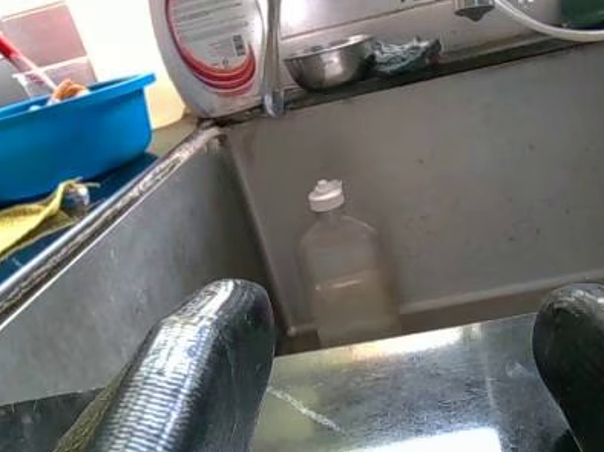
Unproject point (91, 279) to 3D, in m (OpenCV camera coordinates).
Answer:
(-0.105, 0.027, 0.324)

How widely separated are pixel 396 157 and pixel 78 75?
291 millimetres

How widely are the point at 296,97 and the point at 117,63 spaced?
16.1 cm

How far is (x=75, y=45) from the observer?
58.7 centimetres

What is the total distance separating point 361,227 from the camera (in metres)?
0.521

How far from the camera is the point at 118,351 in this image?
329 mm

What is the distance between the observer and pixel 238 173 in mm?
567

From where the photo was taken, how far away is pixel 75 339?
30.0cm

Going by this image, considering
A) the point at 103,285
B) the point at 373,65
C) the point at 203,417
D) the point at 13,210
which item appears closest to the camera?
the point at 203,417

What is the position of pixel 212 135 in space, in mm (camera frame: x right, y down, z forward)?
(-73, -75, 534)

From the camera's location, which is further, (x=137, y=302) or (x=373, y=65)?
(x=373, y=65)

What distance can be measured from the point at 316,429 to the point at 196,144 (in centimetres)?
40.7

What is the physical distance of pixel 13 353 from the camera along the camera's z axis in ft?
0.857

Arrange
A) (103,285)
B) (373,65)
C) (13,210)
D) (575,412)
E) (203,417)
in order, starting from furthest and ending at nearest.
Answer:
(373,65) > (13,210) > (103,285) > (575,412) > (203,417)

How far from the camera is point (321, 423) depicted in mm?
121

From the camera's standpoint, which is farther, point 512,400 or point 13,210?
point 13,210

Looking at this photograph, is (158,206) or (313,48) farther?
(313,48)

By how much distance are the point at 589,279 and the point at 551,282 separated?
0.118 feet

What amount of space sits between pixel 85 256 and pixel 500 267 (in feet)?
1.263

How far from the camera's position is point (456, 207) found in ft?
1.829

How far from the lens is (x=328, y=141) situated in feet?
1.813

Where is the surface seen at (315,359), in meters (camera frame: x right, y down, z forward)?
(0.003, 0.031, 0.145)
